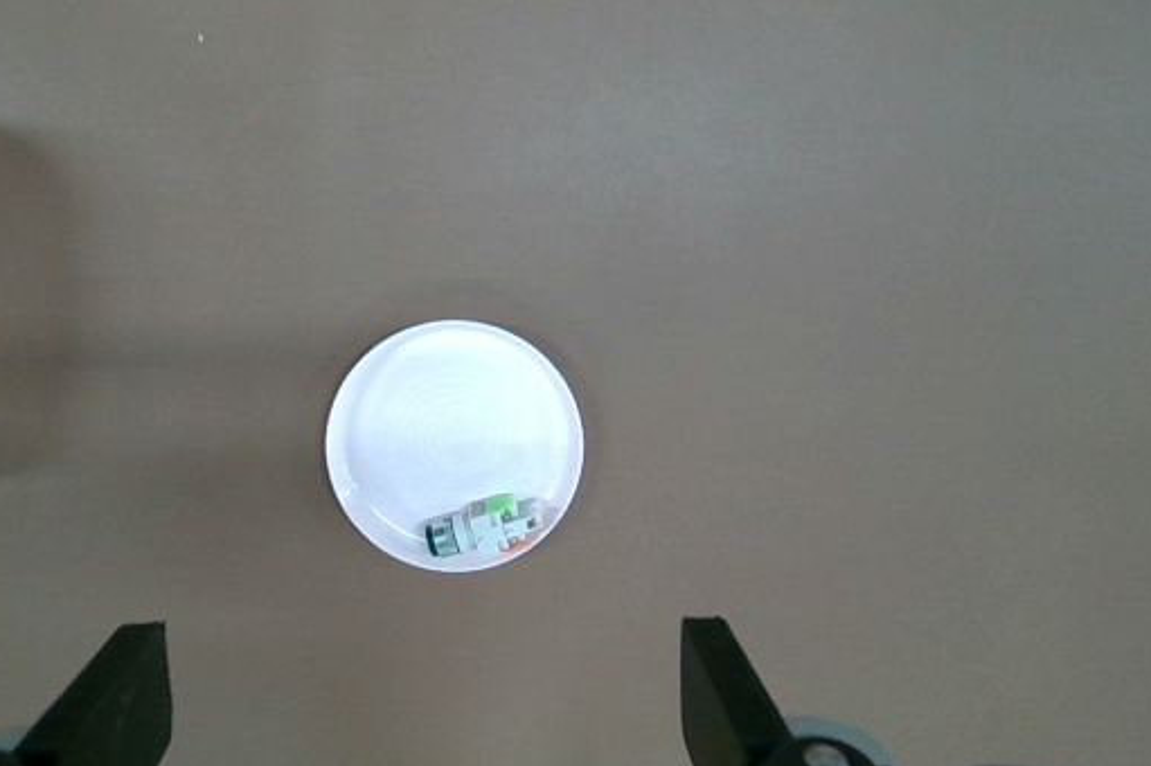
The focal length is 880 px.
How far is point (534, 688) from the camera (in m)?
0.661
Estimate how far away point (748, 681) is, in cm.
12.4
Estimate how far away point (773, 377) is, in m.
0.634
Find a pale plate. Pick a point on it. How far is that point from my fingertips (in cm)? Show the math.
Where the fingertips would meet: at (424, 638), depth ≈ 16.4 cm
Pale plate: at (433, 408), depth ≈ 63.6 cm
Ahead = object depth − fingertip depth = 63.6 − 16.4 = 47.2 cm
Right of the fingertips ≈ -2.5 cm
Down from the fingertips ≈ 0.4 cm
Total distance = √(ahead² + right² + down²) = √(47.2² + (-2.5)² + 0.4²) = 47.3 cm
